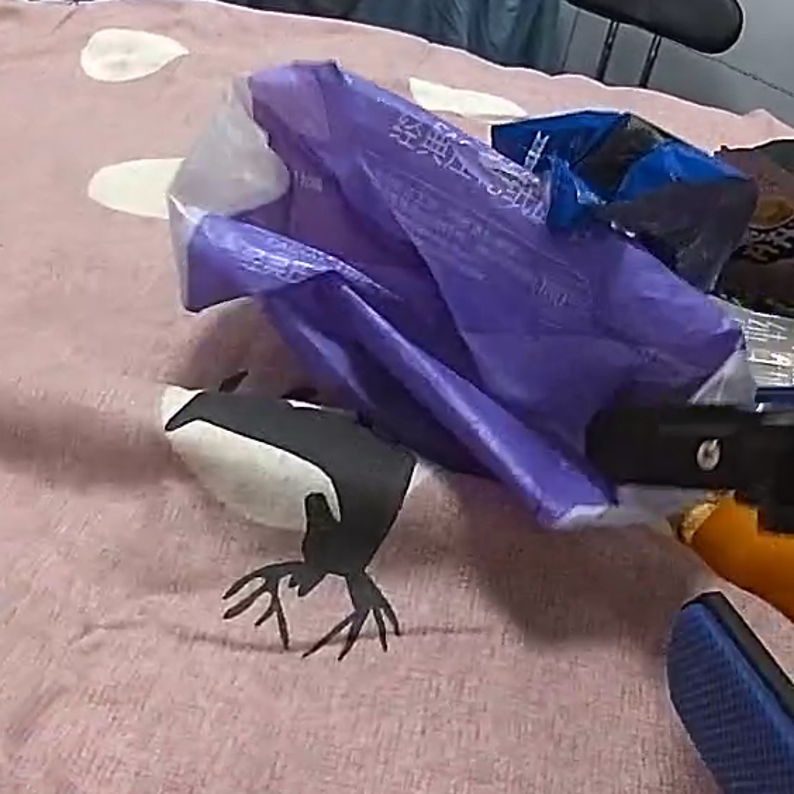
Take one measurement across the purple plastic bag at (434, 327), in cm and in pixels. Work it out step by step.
Physical size ≈ 7.2 cm
Edge pixels: (373, 424), (533, 175)
Size in pixels = √((533 − 373)² + (424 − 175)²) = 296 px
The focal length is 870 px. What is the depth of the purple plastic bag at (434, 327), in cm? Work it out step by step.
Distance from the camera = focal length × physical size ÷ size in pixels = 870 × 7.2 ÷ 296 = 21.2 cm
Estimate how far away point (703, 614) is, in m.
0.103
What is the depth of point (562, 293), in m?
0.194
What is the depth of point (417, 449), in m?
0.205
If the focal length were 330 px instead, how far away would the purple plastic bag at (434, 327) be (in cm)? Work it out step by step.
Distance from the camera = focal length × physical size ÷ size in pixels = 330 × 7.2 ÷ 296 = 8.0 cm
